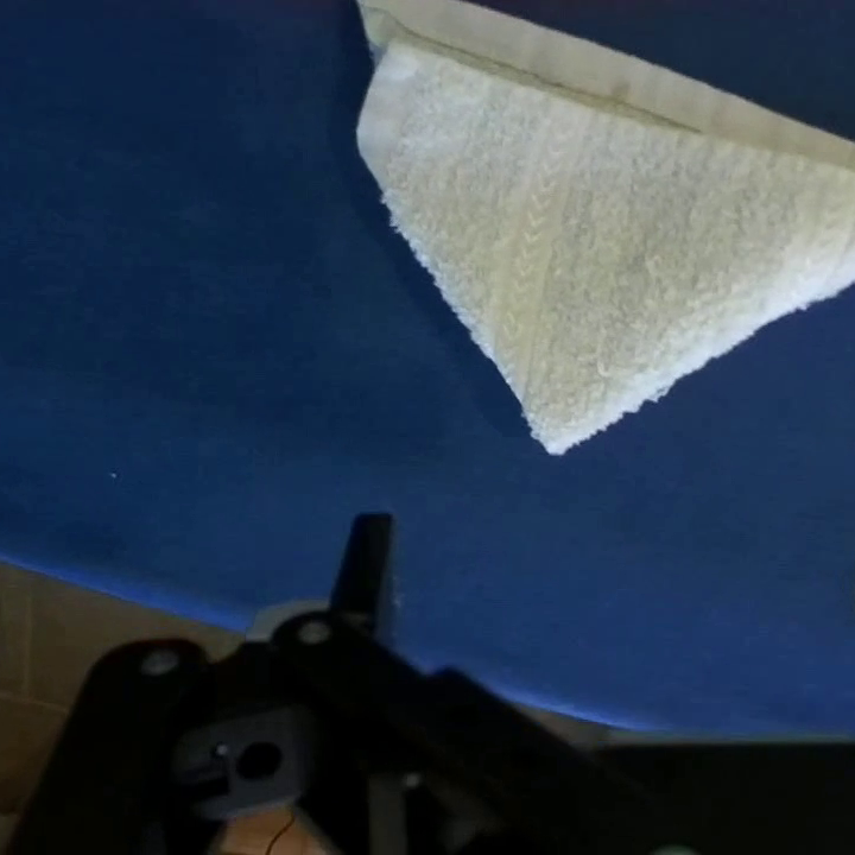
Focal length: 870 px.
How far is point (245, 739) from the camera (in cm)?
11.2
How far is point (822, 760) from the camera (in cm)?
9.3
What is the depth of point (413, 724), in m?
0.090
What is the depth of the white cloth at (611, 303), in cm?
30.8
